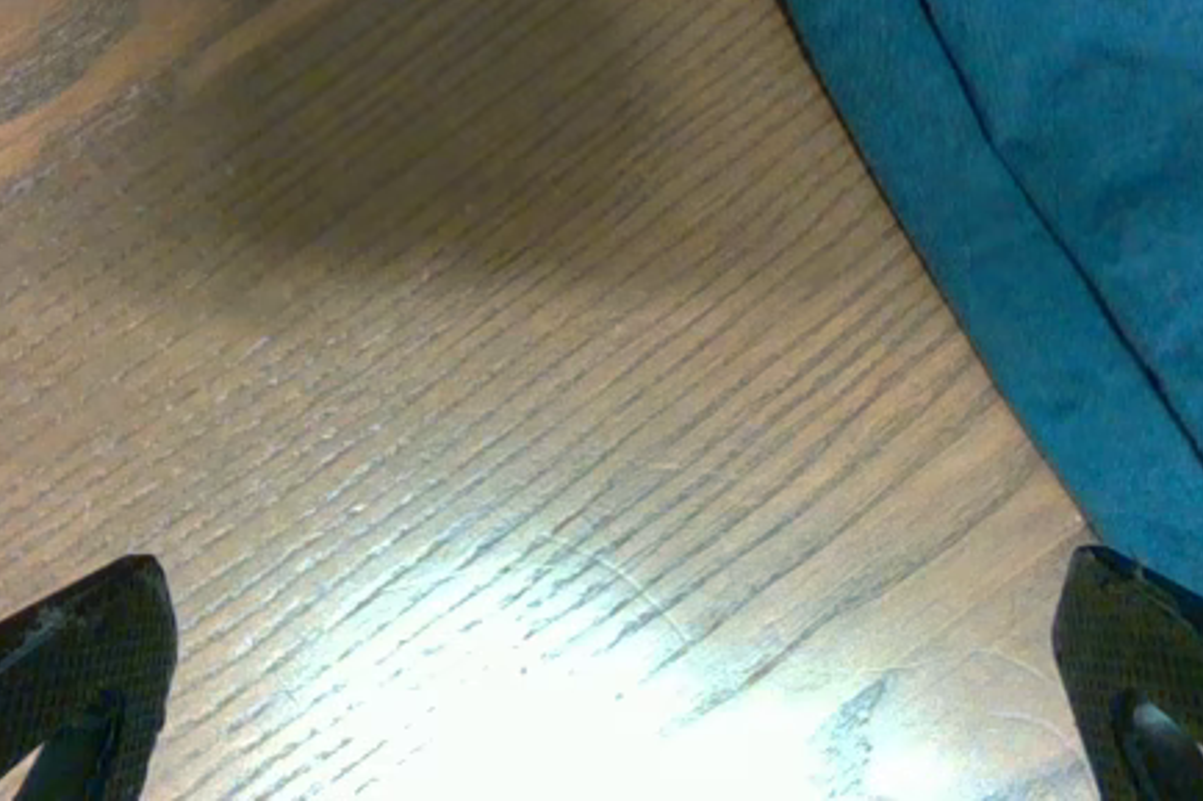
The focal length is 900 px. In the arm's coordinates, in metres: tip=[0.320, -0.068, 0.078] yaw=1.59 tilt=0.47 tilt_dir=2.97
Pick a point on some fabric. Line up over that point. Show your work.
Fabric: pixel (1148, 6)
Spot straight below the gripper: (565, 485)
Error right in the picture ≈ 0.116 m
Error up in the picture ≈ 0.098 m
Picture right, in the arm's axes = (cos(yaw), sin(yaw)) = (cos(1.59), sin(1.59)) = (-0.019, 1.000)
Picture up, in the arm's axes = (-sin(yaw), cos(yaw)) = (-1.000, -0.019)
Move = error right × picture right + error up × picture up = 0.116 × (-0.019, 1.000) + 0.098 × (-1.000, -0.019) = (-0.100, 0.114) m
New position = tip + move = (0.320, -0.068) + (-0.100, 0.114) = (0.220, 0.046) m
Length of the move = √((-0.100)² + 0.114²) = 0.152 m
Lined up before moving (within 0.02 m)? 0.152 ≥ 0.02, so no
